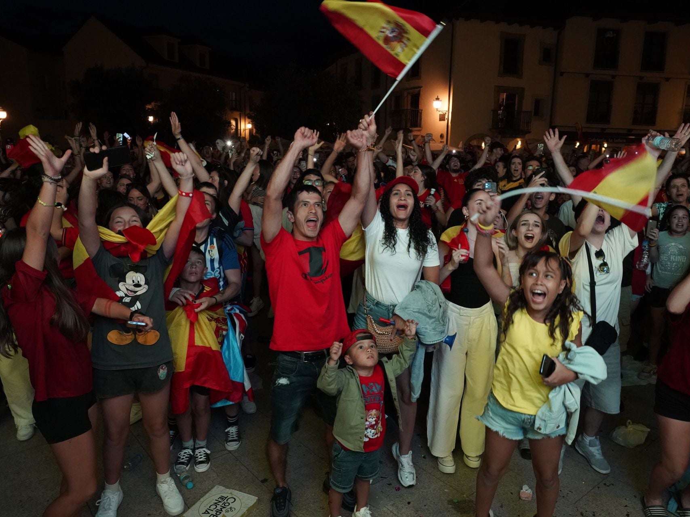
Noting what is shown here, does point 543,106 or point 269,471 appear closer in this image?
point 269,471

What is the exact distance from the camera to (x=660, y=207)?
536 cm

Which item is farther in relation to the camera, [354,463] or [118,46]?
[118,46]

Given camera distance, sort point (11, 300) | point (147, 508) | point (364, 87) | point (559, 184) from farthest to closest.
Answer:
point (364, 87), point (559, 184), point (147, 508), point (11, 300)

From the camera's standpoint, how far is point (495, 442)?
2.77 meters

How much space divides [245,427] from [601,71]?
27.5 meters

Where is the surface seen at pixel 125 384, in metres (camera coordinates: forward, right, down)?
(3.03, -1.32, 0.76)

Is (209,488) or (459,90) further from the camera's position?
(459,90)

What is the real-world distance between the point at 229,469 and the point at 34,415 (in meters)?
1.50

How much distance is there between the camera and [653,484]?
3.16m

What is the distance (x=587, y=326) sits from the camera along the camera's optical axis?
3395 mm

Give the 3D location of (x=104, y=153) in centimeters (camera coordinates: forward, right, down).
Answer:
(284, -136, -60)

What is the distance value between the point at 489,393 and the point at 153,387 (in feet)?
6.91

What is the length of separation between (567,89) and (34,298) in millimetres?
27902

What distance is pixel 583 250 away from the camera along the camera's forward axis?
3534mm

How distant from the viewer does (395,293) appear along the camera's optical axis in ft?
11.0

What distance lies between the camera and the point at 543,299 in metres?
2.66

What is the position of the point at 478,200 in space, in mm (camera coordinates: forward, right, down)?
(3585, 984, -423)

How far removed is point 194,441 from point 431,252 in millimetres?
2364

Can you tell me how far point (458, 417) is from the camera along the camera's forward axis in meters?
3.73

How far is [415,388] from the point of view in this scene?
11.5 feet

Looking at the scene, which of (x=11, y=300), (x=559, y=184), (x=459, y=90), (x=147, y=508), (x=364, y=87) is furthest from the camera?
(x=364, y=87)

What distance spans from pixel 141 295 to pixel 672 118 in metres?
29.9
